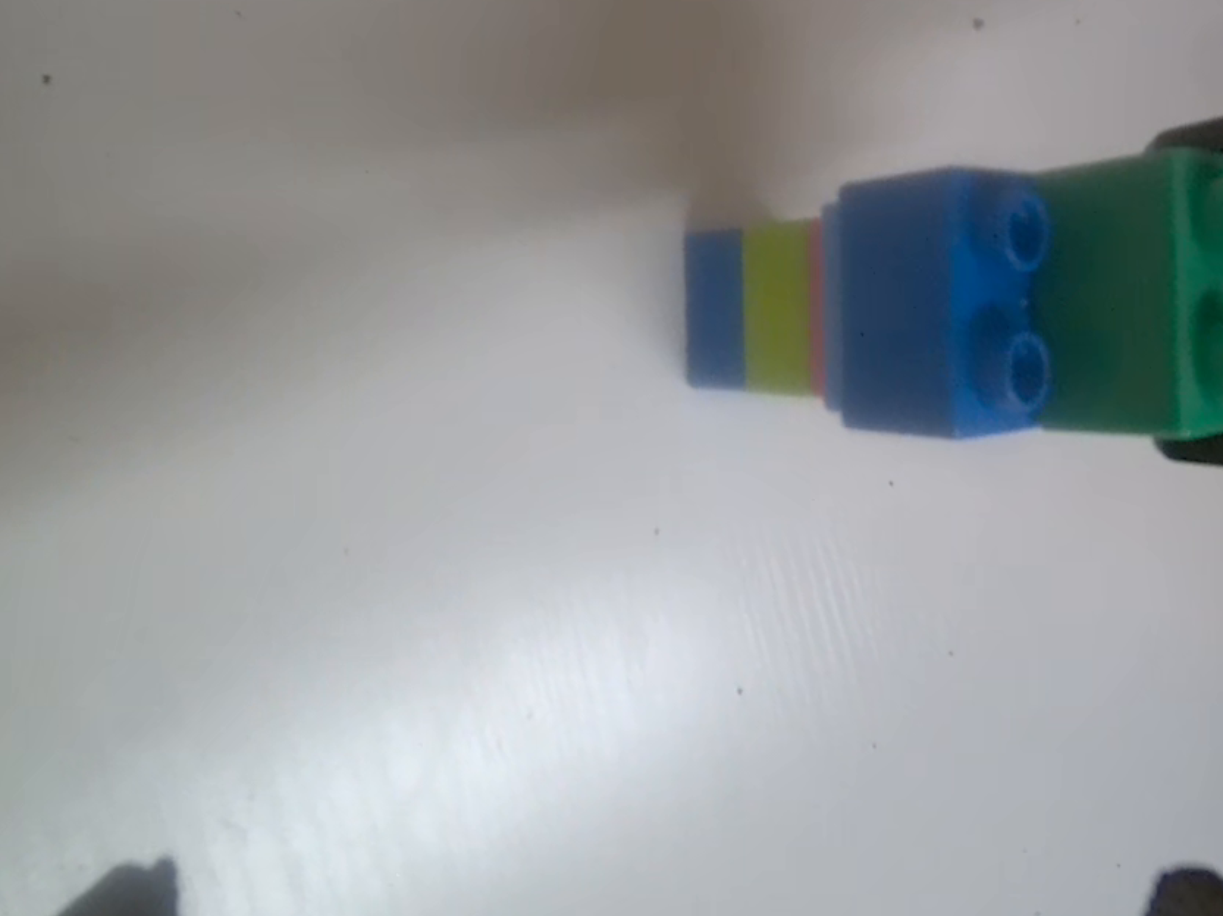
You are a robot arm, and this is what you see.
For the blue brick at column 938, row 355 to be kept by the crop, which half of the frame should be trimmed off, left or right?
Left
I want a half-size crop that excludes the blue brick at column 938, row 355. Which half do I discard, left or right?
Right
